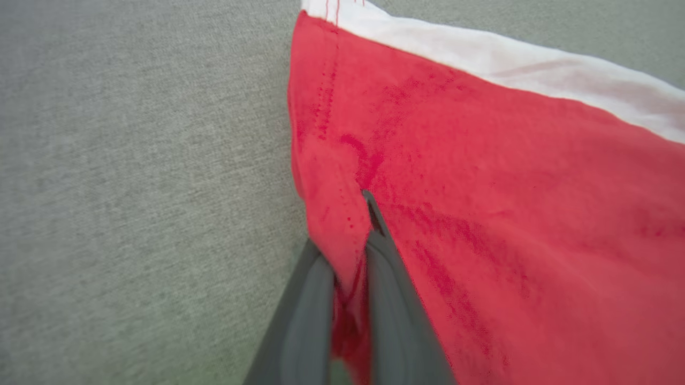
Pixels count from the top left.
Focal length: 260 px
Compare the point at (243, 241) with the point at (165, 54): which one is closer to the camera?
point at (243, 241)

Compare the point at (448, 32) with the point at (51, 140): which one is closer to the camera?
point at (51, 140)

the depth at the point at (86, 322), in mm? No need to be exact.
78

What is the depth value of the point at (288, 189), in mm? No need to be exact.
102

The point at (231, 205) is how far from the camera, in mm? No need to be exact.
97

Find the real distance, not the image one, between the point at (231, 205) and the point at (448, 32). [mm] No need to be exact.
138

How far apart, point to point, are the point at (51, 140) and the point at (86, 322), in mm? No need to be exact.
71

